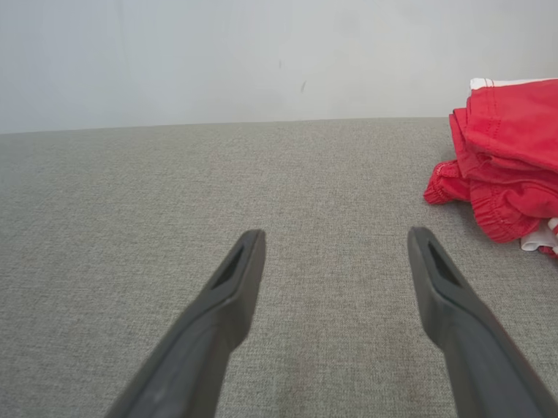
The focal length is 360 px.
Tell me how far into the scene the point at (340,257) sits, measured from the camera. (Unit: cm) A rough figure will do. -> 22
What's the z-distance of the point at (75,303) from the camera (cm)? A rough figure will do. -> 23
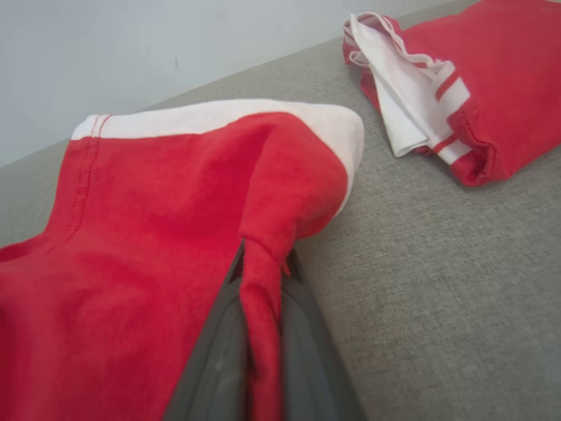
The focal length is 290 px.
Tell me how far into the scene the point at (124,257) sits, measured from the camera. (Unit: cm) A rough figure will do. -> 12
What's the z-distance of the point at (92,288) from the camera (cm)? A rough figure will do. -> 11
